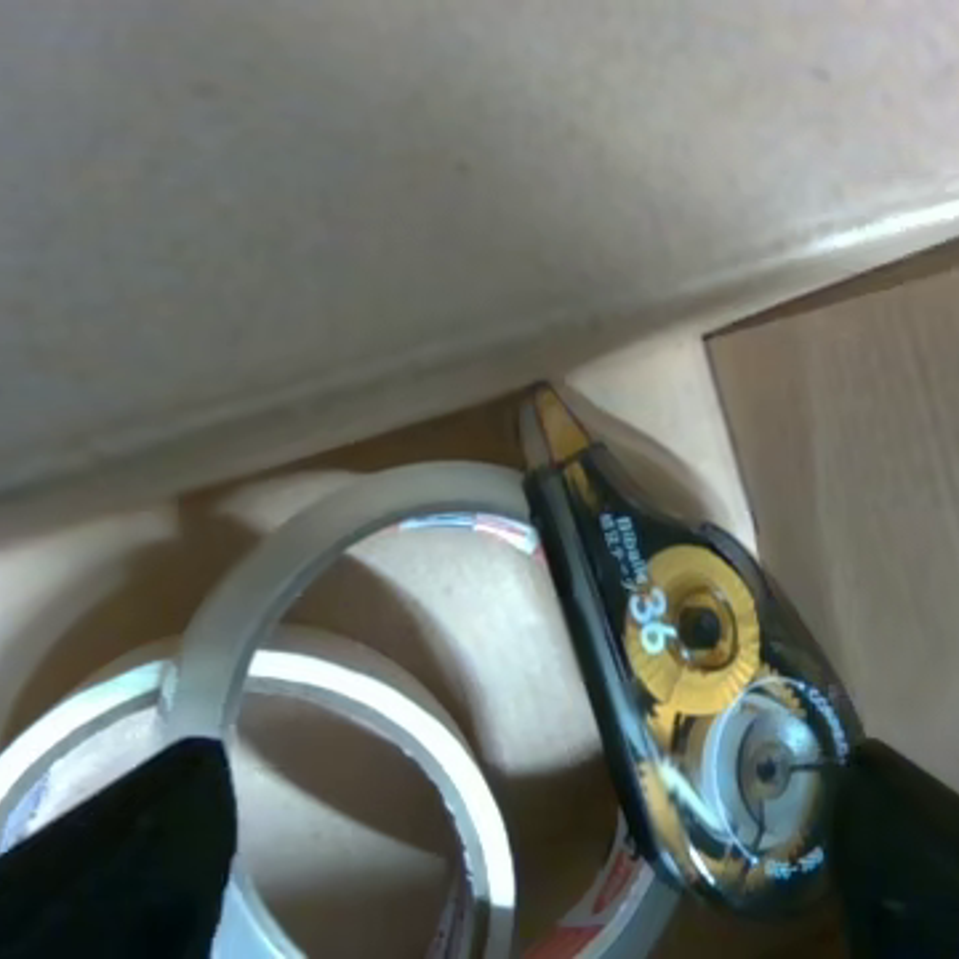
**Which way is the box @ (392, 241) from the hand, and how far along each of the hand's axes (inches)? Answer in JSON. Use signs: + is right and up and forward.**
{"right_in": -0.4, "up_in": 2.3, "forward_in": 0.0}

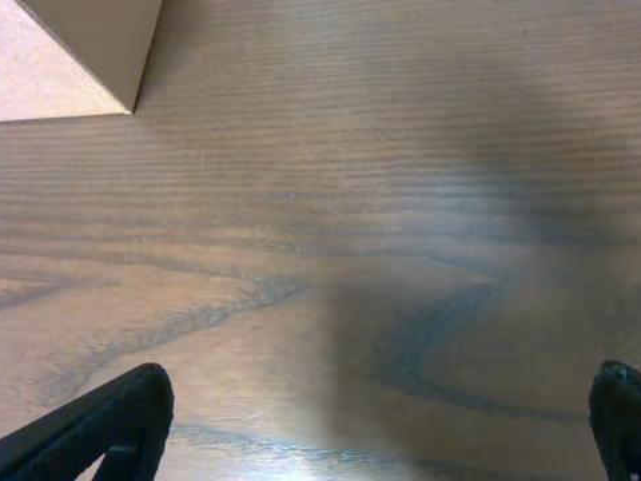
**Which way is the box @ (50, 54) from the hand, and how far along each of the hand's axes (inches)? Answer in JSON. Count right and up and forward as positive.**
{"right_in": -5.7, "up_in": 2.6, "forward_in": 5.2}

